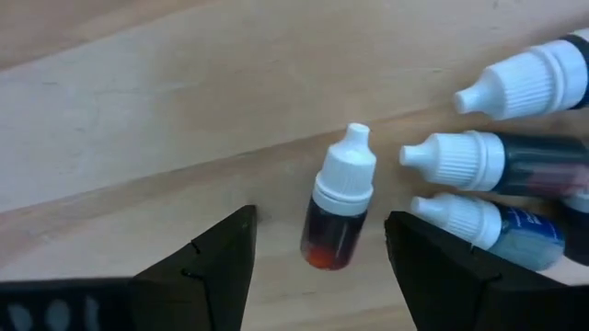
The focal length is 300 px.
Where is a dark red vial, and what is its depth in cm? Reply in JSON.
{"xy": [332, 230], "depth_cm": 9.4}
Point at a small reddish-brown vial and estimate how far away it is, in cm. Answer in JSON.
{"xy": [342, 189], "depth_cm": 8.6}
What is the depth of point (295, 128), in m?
0.092
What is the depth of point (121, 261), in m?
0.124
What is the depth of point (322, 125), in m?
0.092
